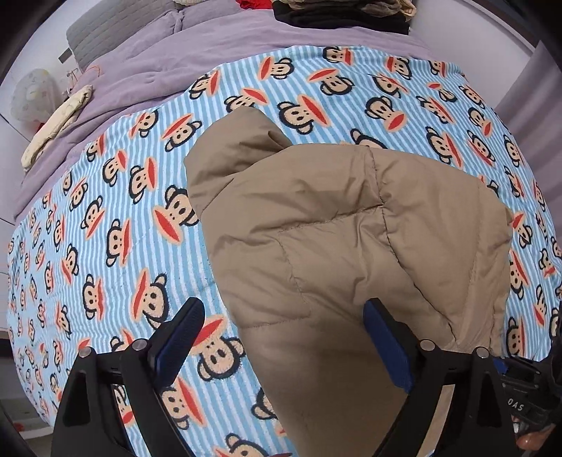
- Point to the blue-and-white striped blanket, then give the depth in cm.
- column 105, row 217, 29.8 cm
- How far off is the point at column 373, row 174 from whoever took this picture? Use a full sentence.
- From the lens, the point at column 373, row 174 is about 16.8 cm away.
- Please report the distance between the lens and the point at column 337, row 248. Use a full sentence.
- The distance from the camera to the point at column 337, row 248 is 16.5 cm.
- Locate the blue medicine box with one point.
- I can't spot any blue medicine box.
